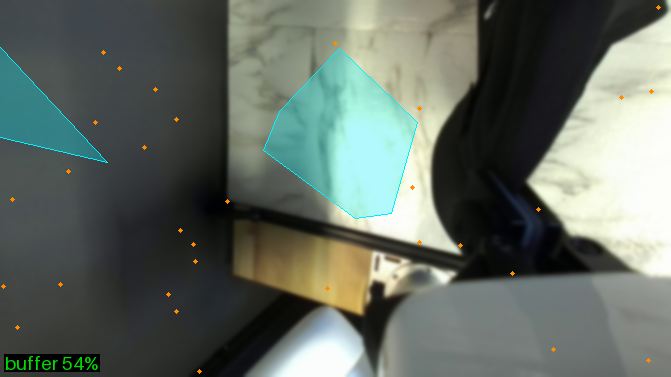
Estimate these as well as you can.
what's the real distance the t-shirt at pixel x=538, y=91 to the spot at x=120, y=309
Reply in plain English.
Between the t-shirt at pixel x=538, y=91 and the spot at x=120, y=309, the distance is 63.5 centimetres.
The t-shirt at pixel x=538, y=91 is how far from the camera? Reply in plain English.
The t-shirt at pixel x=538, y=91 appears at a camera distance of 12.9 centimetres.
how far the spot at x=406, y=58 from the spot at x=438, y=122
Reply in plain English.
Straight-line distance, the spot at x=406, y=58 to the spot at x=438, y=122: 10.0 centimetres.
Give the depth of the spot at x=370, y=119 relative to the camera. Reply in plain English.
The camera is separated from the spot at x=370, y=119 by 57.5 centimetres.
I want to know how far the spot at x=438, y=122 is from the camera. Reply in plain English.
Along the camera's viewing axis, the spot at x=438, y=122 is 53.8 centimetres out.
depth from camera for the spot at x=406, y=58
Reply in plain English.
The depth of the spot at x=406, y=58 is 53.3 centimetres.
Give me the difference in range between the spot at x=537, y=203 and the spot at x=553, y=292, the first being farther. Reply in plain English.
Along the optical axis, the spot at x=537, y=203 is offset behind the spot at x=553, y=292 by 5.0 centimetres.
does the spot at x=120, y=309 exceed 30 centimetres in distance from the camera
yes
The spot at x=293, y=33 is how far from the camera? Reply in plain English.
Seen from the camera, the spot at x=293, y=33 lies at a depth of 58.7 centimetres.
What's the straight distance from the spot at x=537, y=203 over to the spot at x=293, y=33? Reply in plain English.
A straight line from the spot at x=537, y=203 to the spot at x=293, y=33 would be 54.7 centimetres long.
